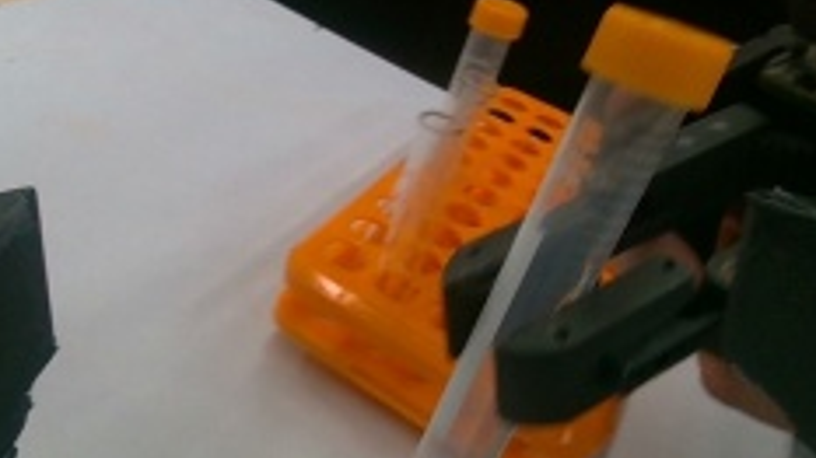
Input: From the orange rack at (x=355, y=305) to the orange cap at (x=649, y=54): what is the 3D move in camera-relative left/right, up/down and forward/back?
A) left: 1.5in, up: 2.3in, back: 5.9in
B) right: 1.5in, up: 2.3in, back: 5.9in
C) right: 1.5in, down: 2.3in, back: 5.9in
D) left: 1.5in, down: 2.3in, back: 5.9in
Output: B)
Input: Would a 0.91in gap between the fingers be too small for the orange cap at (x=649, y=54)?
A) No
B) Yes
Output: A)
